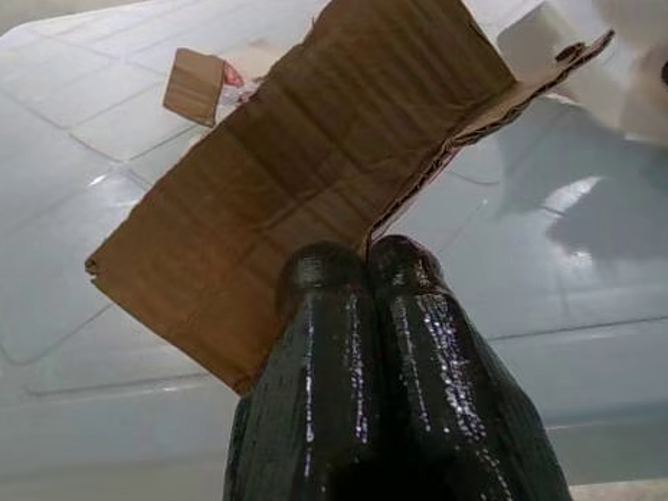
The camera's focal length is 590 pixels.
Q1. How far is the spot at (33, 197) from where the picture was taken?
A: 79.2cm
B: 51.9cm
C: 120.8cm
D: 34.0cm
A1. D

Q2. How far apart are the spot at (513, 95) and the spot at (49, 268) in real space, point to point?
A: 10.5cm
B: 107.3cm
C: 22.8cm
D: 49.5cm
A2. C

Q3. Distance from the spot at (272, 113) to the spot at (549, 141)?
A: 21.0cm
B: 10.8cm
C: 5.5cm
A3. A

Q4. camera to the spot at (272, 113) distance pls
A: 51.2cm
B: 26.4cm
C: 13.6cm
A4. C

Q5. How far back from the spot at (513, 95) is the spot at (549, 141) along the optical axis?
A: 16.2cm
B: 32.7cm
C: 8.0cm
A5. A

